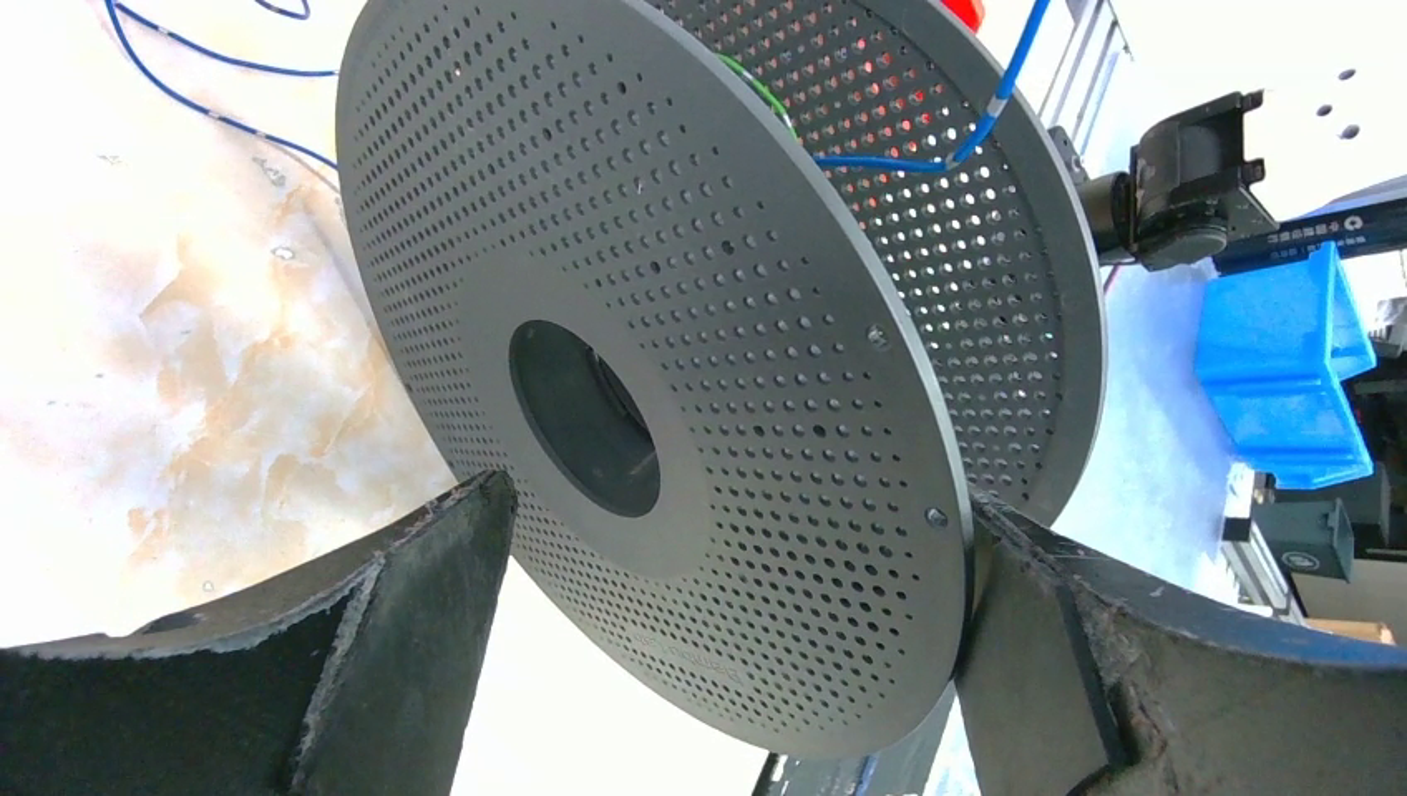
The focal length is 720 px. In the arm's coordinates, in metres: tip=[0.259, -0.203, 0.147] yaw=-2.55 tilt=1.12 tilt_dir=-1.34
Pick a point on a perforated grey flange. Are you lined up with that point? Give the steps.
Perforated grey flange: at (593, 208)
Where the gripper would land if lowered vertically: (715, 491)
Offset right in the image: about -0.035 m
Offset up in the image: about 0.048 m
Image right, in the arm's axes = (cos(yaw), sin(yaw)) = (cos(-2.55), sin(-2.55)) = (-0.830, -0.558)
Image up, in the arm's axes = (-sin(yaw), cos(yaw)) = (0.558, -0.830)
Move = offset right * image right + offset up * image up = -0.035 * (-0.830, -0.558) + 0.048 * (0.558, -0.830) = (0.056, -0.020) m
New position = tip + move = (0.259, -0.203) + (0.056, -0.020) = (0.315, -0.223) m
Length of the move = sqrt(0.056^2 + (-0.020)^2) = 0.059 m
Lined up (within 0.02 m)? 0.059 >= 0.02, so no
